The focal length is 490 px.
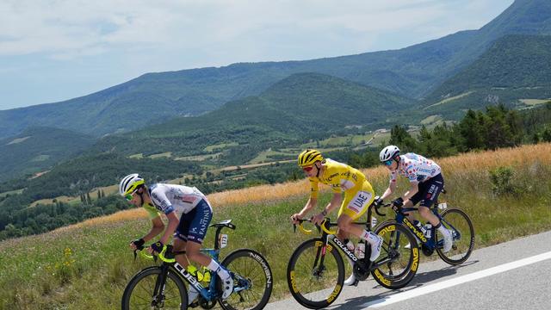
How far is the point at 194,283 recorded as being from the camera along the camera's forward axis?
6.03 meters

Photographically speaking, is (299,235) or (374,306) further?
(299,235)

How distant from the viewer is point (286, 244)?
10.0 metres

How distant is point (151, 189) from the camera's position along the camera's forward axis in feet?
19.2

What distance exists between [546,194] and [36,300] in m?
11.6

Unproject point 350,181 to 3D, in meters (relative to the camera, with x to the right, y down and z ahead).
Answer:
(1.05, 0.37, 6.80)

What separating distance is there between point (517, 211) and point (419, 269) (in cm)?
443

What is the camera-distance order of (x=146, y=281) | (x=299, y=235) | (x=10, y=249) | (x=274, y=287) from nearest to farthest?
1. (x=146, y=281)
2. (x=274, y=287)
3. (x=299, y=235)
4. (x=10, y=249)

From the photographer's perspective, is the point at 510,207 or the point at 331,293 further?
the point at 510,207

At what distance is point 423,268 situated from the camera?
7.73 metres

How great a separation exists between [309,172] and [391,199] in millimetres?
7058

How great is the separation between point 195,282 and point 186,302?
26 cm

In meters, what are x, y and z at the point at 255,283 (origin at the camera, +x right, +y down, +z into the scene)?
(-0.27, 1.73, 6.54)

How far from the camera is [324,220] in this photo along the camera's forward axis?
6.44 metres

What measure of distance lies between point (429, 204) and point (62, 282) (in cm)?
695

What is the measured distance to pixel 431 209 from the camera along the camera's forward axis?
26.8 feet

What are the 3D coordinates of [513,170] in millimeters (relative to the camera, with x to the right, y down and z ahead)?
(6277, 397, 12812)

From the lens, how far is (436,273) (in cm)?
723

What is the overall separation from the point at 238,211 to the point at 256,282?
792 cm

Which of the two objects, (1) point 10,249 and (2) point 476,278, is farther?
(1) point 10,249

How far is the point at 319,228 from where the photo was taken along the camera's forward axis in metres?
6.45

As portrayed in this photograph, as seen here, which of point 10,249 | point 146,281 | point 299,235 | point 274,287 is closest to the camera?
point 146,281

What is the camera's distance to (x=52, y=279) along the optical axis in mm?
9297
